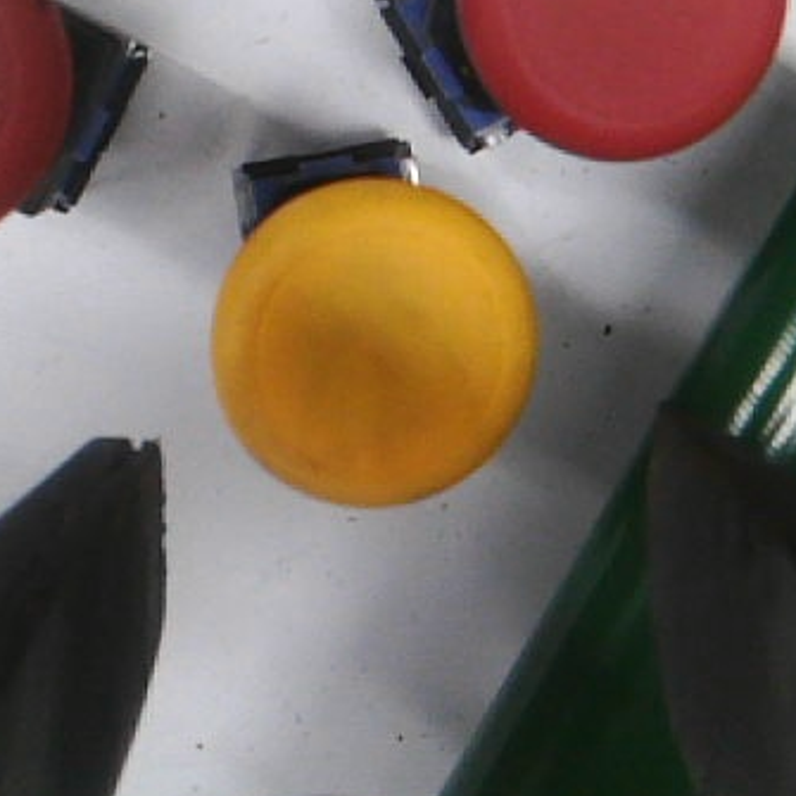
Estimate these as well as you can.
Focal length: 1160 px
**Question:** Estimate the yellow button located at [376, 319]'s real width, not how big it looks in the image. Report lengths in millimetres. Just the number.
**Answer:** 38

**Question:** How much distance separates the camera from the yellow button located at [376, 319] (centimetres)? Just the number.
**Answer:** 13.3

